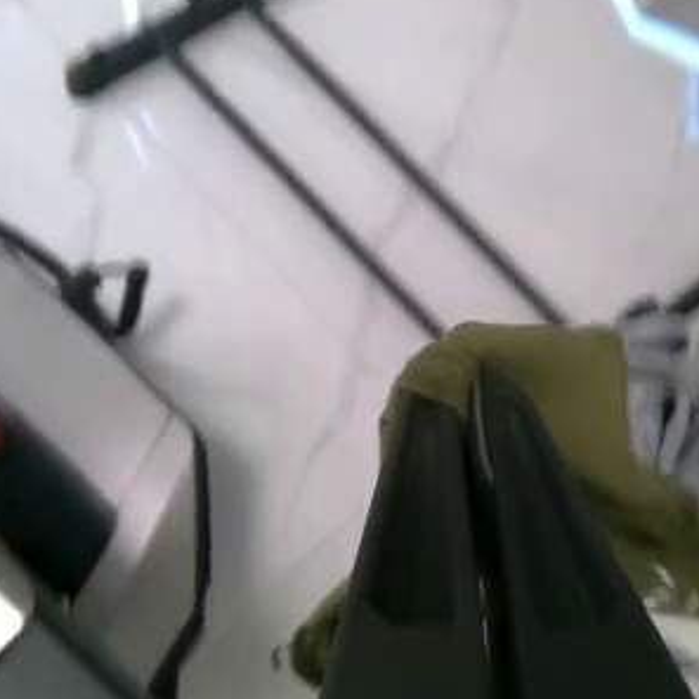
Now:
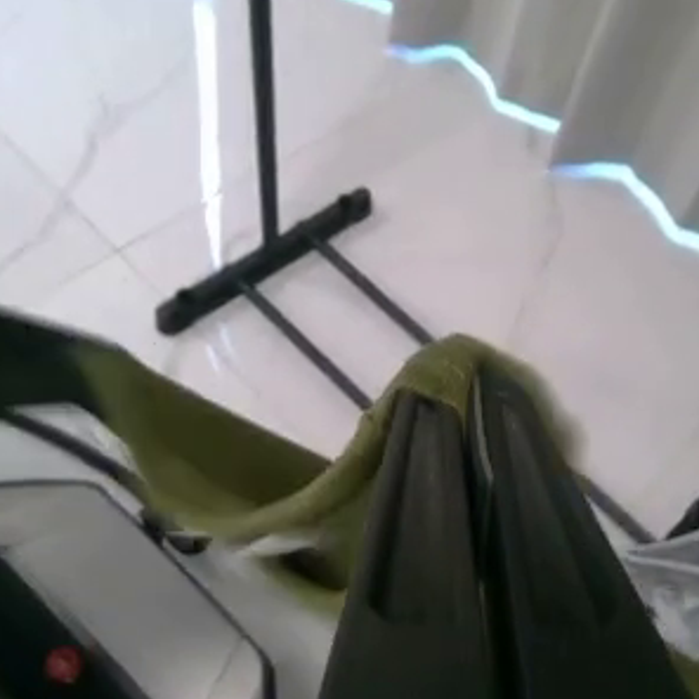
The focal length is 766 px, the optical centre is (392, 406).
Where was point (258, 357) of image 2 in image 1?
[184, 132]
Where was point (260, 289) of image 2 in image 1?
[185, 51]
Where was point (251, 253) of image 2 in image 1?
[174, 10]
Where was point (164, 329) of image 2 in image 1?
[75, 91]
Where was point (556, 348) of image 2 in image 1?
[502, 140]
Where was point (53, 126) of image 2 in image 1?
out of view
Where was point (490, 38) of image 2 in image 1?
out of view
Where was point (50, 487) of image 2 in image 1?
out of view
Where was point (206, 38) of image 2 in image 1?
out of view
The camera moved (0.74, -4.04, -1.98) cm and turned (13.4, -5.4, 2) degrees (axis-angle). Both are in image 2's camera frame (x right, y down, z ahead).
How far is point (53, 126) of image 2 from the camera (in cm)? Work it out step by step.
Same point in image 1: out of view, so can't triangulate
Estimated depth ≈ 127.2 cm
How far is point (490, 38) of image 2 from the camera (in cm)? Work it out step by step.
Same point in image 1: out of view, so can't triangulate
Estimated depth ≈ 139.2 cm
